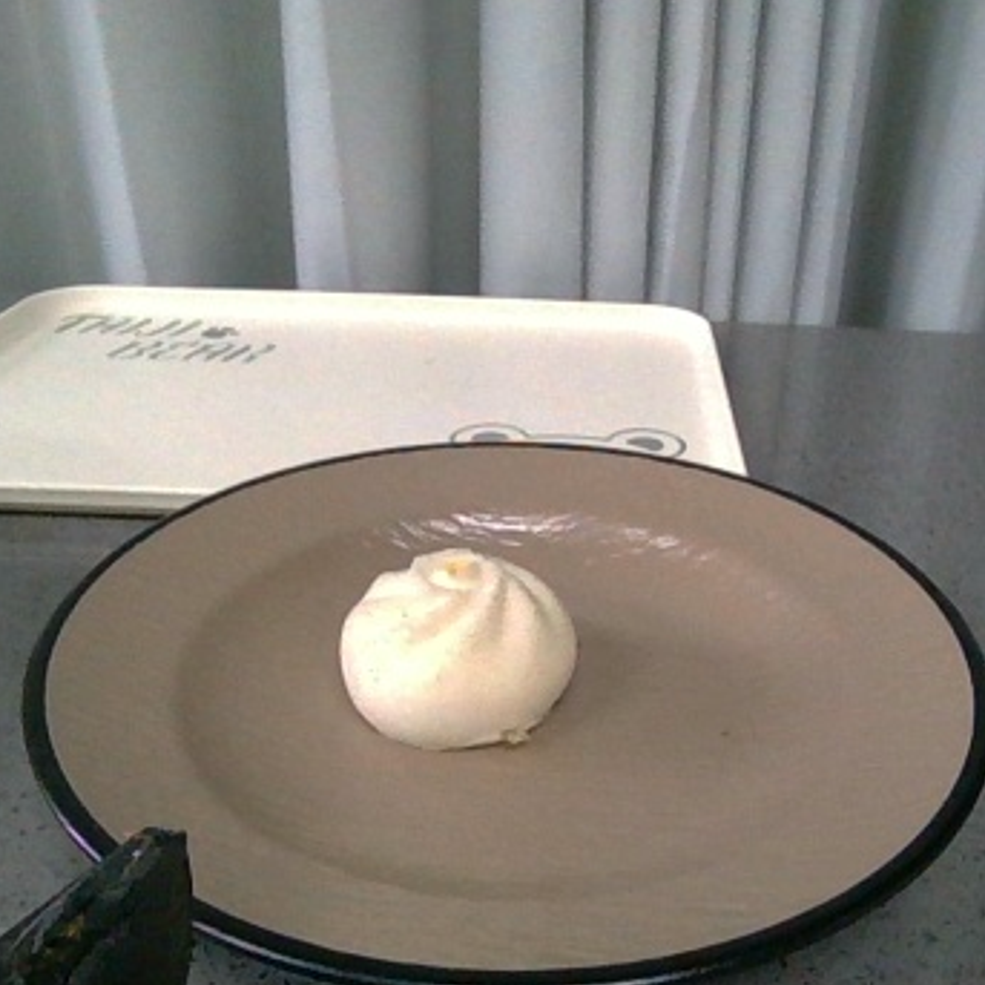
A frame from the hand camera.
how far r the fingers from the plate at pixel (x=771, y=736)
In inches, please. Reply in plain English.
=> The gap between the jaw tips and the plate at pixel (x=771, y=736) is about 7.3in.
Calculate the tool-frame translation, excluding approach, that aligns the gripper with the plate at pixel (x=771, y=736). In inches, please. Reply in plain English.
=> The alignment correction needed for the plate at pixel (x=771, y=736) in the tool frame is 1.9in to the right and 3.8in down.
